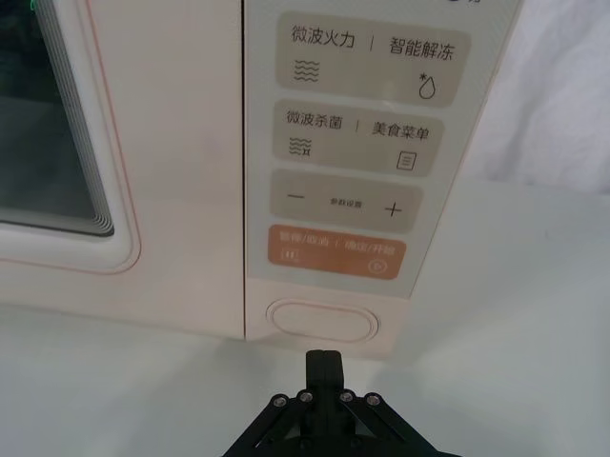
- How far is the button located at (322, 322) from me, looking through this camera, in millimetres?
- roughly 195 mm
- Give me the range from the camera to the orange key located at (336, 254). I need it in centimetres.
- roughly 16.6 cm
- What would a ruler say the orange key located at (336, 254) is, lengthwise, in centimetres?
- roughly 5.9 cm
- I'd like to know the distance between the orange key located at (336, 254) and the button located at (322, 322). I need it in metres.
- roughly 0.047 m
